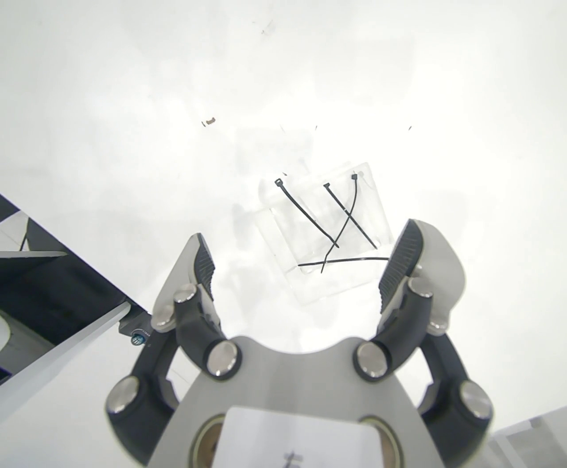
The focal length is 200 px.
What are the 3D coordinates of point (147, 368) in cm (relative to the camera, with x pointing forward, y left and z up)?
(6.7, 5.2, -5.1)

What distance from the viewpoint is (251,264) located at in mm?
210

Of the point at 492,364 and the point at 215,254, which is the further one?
the point at 492,364

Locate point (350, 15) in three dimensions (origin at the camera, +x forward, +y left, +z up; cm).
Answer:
(14.6, -3.7, 15.0)

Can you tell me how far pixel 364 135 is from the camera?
0.17 metres

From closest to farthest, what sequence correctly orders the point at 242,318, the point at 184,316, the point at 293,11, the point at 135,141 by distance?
the point at 184,316
the point at 293,11
the point at 135,141
the point at 242,318

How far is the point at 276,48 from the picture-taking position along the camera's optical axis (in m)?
0.15

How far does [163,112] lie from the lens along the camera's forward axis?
169 mm

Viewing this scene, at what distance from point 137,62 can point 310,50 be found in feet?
0.46

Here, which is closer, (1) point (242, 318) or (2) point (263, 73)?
(2) point (263, 73)

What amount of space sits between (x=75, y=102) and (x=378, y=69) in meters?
0.26

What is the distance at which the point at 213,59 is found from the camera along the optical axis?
0.512ft

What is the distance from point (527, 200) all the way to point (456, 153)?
83mm

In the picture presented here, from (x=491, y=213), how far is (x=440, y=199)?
0.05 meters

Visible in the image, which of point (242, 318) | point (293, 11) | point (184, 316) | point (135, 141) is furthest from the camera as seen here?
point (242, 318)

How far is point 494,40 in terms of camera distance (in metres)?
0.15

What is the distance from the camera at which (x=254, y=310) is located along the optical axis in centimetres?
22.6

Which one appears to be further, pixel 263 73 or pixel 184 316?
pixel 263 73

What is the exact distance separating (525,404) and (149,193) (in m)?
0.52

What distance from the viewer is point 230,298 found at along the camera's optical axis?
0.22 metres

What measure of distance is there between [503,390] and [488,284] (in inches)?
6.47

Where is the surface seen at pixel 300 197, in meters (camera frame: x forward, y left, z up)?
(0.187, 0.000, 0.020)

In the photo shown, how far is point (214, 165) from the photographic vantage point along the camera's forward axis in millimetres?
181
